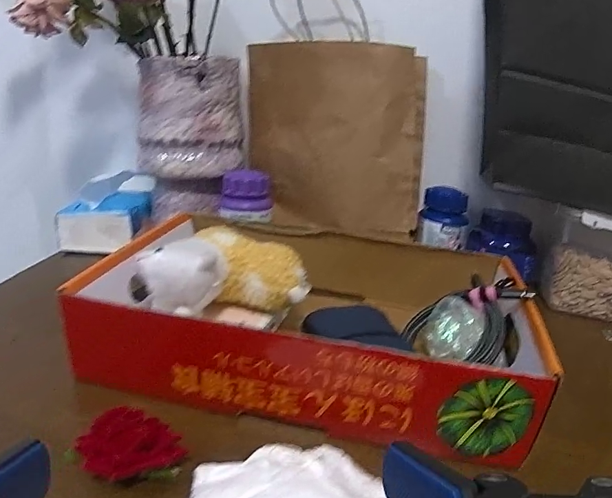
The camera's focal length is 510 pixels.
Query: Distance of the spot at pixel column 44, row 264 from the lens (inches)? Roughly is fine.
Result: Its depth is about 22 inches.
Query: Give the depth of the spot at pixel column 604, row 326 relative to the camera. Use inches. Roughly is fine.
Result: I'd estimate 20 inches.
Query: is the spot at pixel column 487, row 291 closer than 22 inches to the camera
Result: yes
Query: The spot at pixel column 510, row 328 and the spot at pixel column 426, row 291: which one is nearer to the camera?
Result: Going with the spot at pixel column 510, row 328.
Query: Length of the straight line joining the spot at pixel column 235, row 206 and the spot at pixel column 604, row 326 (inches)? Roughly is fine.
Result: Just about 17 inches.
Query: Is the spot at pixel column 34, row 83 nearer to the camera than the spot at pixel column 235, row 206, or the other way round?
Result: The spot at pixel column 235, row 206, by the look of it.
